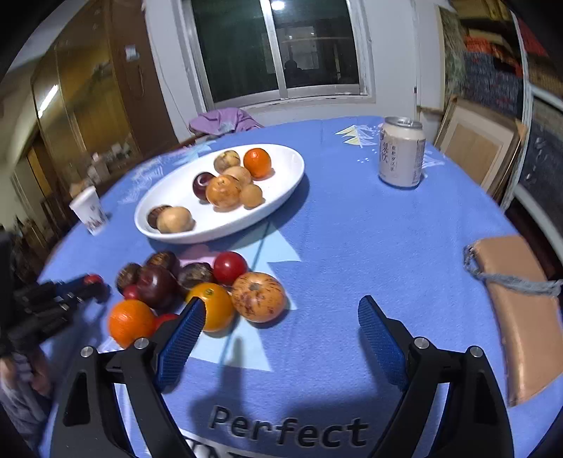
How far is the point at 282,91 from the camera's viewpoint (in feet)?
3.90

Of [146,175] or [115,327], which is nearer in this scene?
[115,327]

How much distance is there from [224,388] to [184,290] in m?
0.09

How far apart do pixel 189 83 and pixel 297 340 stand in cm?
156.9

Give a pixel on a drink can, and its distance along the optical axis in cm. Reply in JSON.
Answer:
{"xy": [401, 156], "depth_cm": 23.0}

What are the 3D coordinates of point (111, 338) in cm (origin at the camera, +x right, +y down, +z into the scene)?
(-18.1, 10.4, 15.8)

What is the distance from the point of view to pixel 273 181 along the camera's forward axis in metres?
0.31

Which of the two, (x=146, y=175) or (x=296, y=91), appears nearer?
(x=146, y=175)

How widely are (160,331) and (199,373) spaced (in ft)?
0.28

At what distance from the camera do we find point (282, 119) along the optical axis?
1.24 m

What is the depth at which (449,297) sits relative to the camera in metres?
0.14

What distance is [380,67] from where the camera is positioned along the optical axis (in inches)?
35.48

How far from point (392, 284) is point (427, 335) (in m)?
0.05

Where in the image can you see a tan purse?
(520, 310)

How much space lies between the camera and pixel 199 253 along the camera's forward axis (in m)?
0.23

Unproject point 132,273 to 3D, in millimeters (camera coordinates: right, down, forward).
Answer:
(-165, 37, 195)

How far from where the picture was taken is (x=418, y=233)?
198 millimetres

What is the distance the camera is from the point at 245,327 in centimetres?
15.9

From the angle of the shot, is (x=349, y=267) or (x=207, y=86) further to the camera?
(x=207, y=86)
